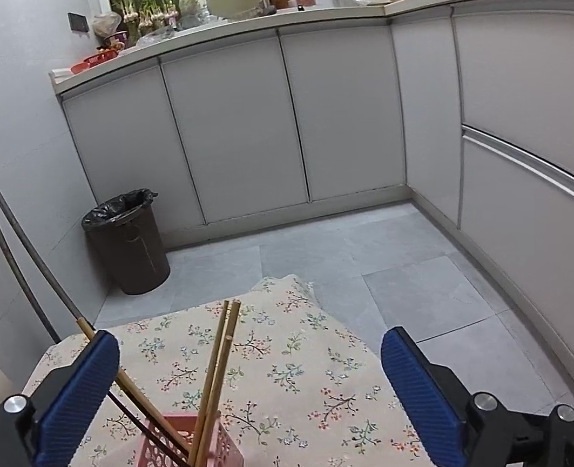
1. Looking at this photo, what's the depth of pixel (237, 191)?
Estimated at 47.3 in.
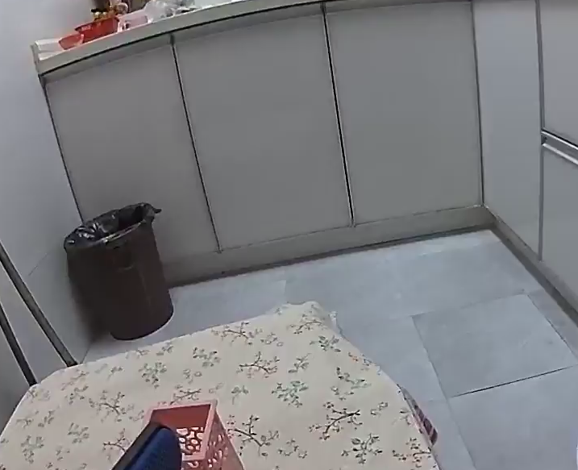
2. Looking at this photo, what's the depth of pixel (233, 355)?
Estimated at 26.6 in.
